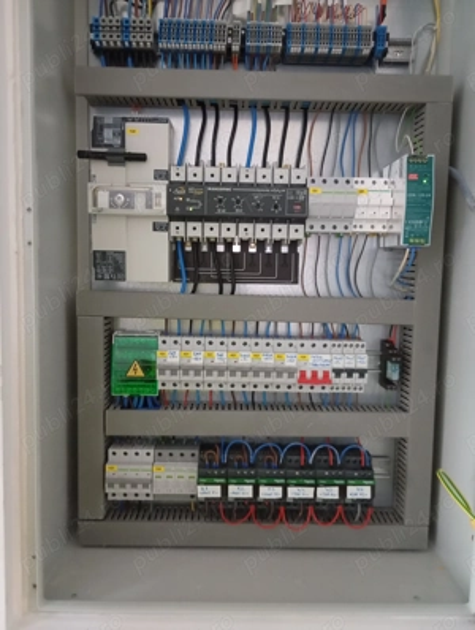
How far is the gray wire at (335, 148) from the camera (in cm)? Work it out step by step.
Opposite edges: (339, 113), (332, 176)
Real size ≈ 10.0 cm
Size in pixels = √((339 − 332)² + (176 − 113)²) = 63 px
Focal length ≈ 510 px
Distance from the camera = focal length × real size / size in pixels = 510 × 10.0 / 63 = 81.0 cm
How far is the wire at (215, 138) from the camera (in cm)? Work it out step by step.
Opposite edges: (215, 103), (214, 166)
Real size ≈ 10.0 cm
Size in pixels = √((215 − 214)² + (166 − 103)²) = 63 px
Distance from the camera = focal length × real size / size in pixels = 510 × 10.0 / 63 = 81.0 cm
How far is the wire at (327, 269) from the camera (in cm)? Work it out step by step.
Opposite edges: (327, 235), (327, 296)
Real size ≈ 9.8 cm
Size in pixels = 296 − 235 = 61 px
Distance from the camera = focal length × real size / size in pixels = 510 × 9.8 / 61 = 81.9 cm
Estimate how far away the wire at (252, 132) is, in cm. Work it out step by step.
Opposite edges: (255, 105), (249, 167)
Real size ≈ 9.7 cm
Size in pixels = √((255 − 249)² + (167 − 105)²) = 62 px
Distance from the camera = focal length × real size / size in pixels = 510 × 9.7 / 62 = 79.8 cm
